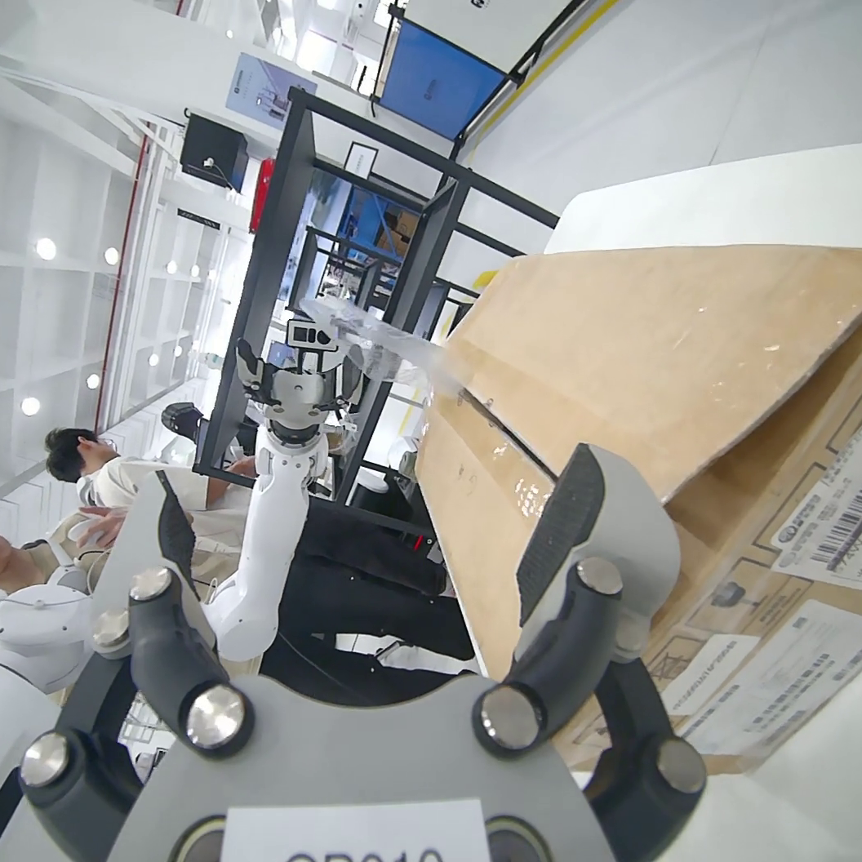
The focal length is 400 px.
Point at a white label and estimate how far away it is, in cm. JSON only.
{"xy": [416, 830], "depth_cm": 5.7}
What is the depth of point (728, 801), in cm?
21.8
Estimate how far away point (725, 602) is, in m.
0.15
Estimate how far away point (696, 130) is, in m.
1.10
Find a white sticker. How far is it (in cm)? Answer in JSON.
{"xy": [717, 659], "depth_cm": 16.2}
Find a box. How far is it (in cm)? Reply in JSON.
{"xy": [736, 372], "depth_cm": 13.3}
